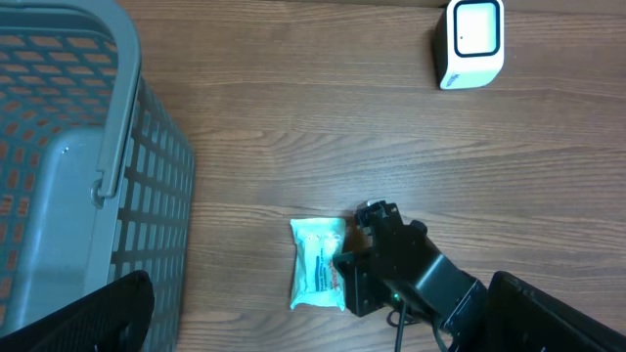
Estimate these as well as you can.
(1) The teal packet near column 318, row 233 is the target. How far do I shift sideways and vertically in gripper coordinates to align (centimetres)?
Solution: right 0.4 cm, down 21.6 cm
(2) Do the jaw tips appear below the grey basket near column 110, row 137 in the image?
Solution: yes
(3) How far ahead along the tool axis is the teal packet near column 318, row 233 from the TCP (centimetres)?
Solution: ~32.4 cm
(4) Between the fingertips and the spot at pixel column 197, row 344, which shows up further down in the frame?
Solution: the spot at pixel column 197, row 344
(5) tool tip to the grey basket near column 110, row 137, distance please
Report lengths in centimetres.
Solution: ~20.8 cm
